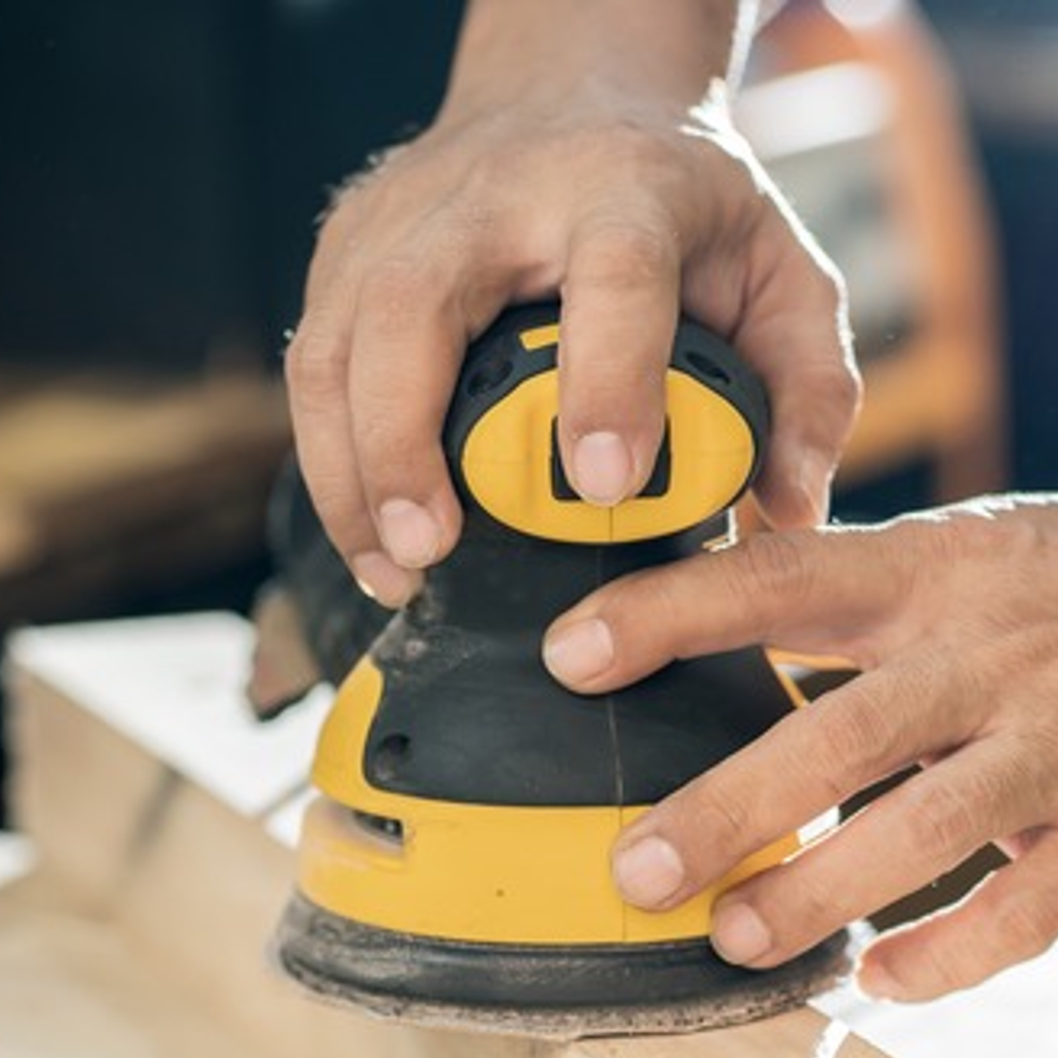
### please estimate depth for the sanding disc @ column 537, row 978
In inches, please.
The camera is 39.4 in from the sanding disc @ column 537, row 978.

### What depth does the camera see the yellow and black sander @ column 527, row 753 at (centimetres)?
Around 100.3 cm.

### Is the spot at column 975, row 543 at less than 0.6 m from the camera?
no

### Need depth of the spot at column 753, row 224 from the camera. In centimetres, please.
Roughly 106.1 cm from the viewpoint.

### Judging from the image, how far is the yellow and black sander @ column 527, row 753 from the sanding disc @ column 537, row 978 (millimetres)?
50 mm or so.

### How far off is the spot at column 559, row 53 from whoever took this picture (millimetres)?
Close to 1125 mm.

